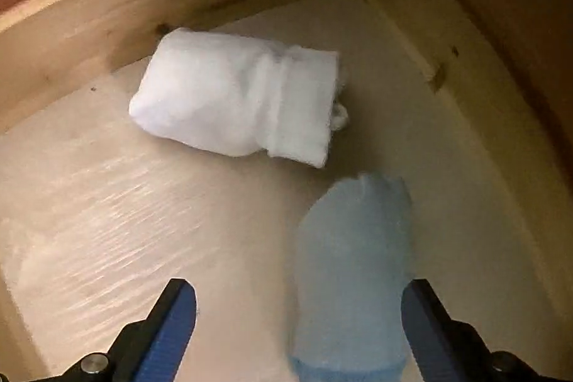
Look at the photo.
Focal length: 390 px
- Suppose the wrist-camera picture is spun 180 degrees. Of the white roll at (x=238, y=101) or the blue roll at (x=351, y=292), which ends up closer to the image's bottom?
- the white roll
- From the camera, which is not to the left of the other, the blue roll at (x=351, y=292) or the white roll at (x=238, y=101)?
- the blue roll
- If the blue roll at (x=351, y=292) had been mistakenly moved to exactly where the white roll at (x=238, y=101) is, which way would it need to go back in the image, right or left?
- right
